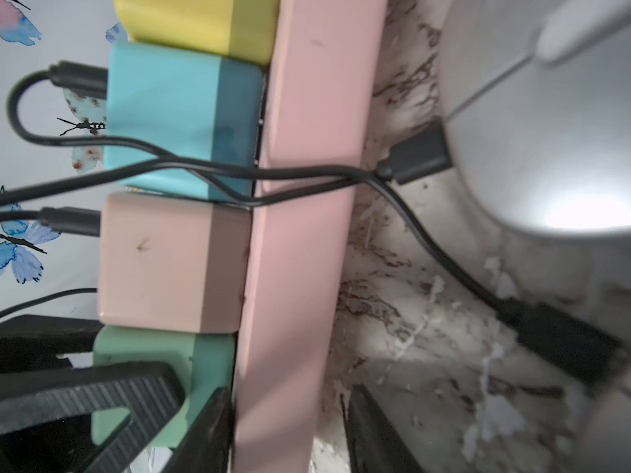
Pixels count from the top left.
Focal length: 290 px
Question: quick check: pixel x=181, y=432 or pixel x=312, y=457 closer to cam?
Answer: pixel x=181, y=432

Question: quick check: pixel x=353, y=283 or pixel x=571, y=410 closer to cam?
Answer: pixel x=571, y=410

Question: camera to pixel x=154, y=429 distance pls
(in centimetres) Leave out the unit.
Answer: 8.2

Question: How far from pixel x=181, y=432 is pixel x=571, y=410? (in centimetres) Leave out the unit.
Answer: 10.3

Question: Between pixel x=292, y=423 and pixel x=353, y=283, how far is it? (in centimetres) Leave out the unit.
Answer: 4.7

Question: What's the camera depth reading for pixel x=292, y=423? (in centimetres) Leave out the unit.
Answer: 8.1

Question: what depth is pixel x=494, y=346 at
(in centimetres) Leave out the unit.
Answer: 7.7

